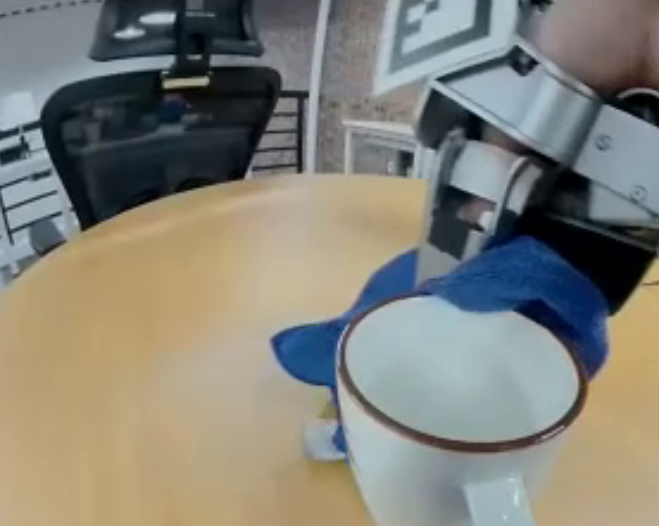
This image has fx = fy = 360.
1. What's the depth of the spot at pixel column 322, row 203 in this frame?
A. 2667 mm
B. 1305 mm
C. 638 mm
C
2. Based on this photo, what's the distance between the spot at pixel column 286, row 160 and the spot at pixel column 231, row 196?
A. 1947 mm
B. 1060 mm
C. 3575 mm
C
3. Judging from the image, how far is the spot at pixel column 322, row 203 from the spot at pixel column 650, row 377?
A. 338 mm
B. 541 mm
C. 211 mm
B
